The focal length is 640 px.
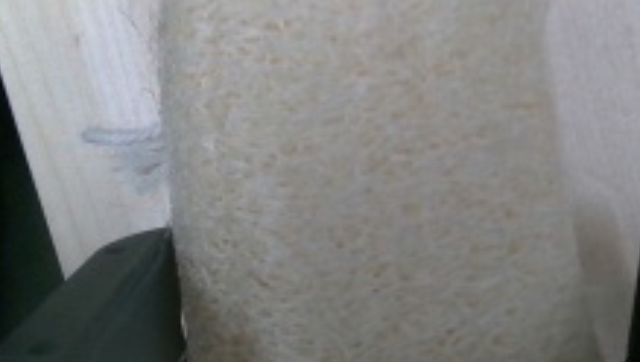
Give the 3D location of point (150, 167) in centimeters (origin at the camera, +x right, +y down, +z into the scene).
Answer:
(-3.9, -0.3, 15.1)

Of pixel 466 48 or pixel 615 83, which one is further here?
pixel 615 83

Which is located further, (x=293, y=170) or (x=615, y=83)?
(x=615, y=83)

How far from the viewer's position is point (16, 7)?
15.9 cm

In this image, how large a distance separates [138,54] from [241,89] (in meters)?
0.084

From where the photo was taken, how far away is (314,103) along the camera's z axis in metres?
0.072

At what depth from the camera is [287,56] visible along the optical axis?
7.3 centimetres

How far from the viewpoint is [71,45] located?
0.156m

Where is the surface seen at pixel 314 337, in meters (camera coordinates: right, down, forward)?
(-0.001, 0.018, 0.072)

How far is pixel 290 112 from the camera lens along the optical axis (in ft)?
0.239

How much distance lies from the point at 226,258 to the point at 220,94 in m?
0.019

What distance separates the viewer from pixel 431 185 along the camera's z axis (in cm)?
7.0

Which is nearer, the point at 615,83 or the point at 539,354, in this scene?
the point at 539,354

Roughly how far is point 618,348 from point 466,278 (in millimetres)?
71

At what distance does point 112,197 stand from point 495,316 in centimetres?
11.0

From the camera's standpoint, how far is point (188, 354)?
88 mm

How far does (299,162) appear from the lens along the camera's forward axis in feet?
0.238
